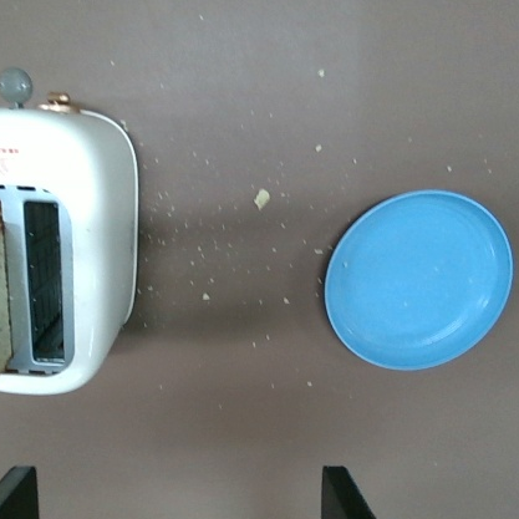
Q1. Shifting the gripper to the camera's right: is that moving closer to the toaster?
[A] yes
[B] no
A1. B

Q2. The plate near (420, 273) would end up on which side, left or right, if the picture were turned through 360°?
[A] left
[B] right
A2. B

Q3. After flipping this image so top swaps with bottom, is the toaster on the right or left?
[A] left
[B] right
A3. A

